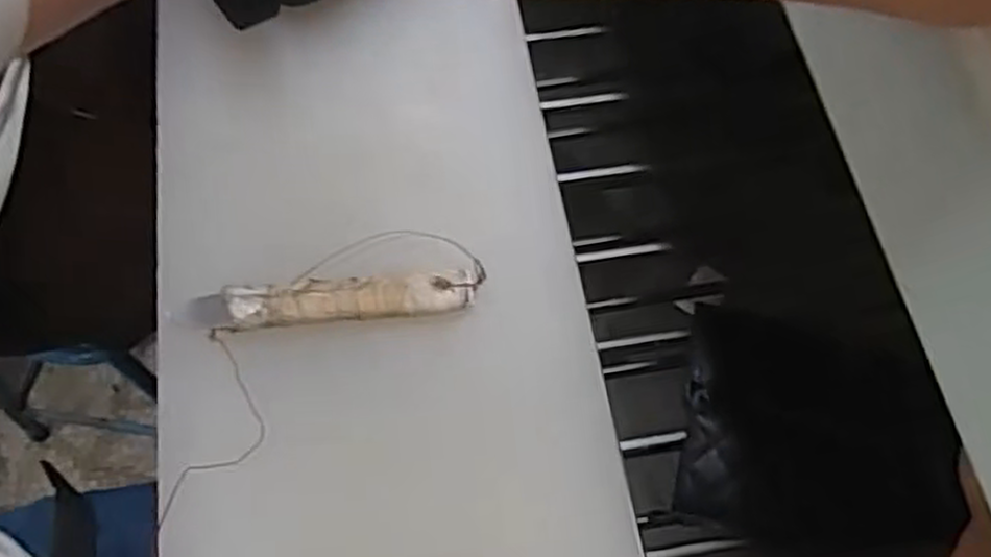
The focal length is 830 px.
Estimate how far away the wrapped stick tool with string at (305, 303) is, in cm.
46.9
